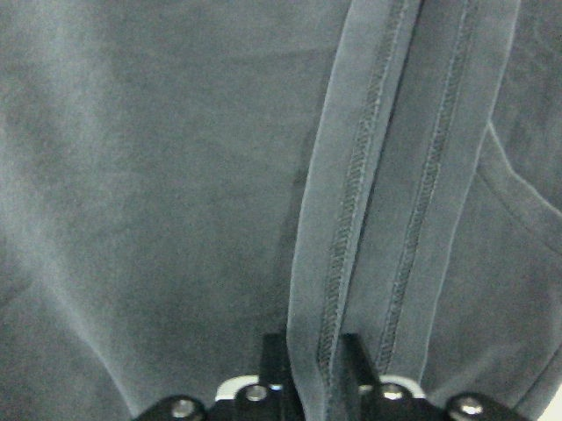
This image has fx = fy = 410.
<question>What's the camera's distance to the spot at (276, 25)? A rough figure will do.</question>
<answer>Around 0.18 meters.</answer>
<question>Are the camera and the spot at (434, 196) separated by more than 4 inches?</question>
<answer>Yes</answer>
